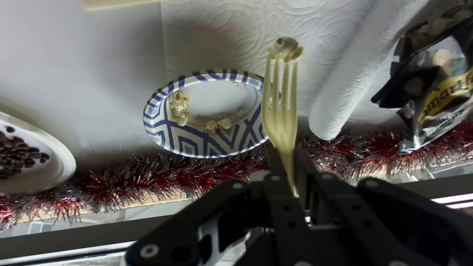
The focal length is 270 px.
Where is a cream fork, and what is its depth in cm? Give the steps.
Location: (279, 113)
Edge pixels: (262, 115), (296, 116)
Size in the image = √((296 - 262)² + (116 - 115)²) = 34 px
Real size ≈ 2.1 cm
Depth = focal length · real size / size in the image = 270 · 2.1 / 34 = 16.7 cm
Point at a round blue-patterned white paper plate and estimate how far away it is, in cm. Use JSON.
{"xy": [222, 91], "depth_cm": 30.0}
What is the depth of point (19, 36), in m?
0.219
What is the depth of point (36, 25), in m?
0.214
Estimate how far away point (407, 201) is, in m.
0.108
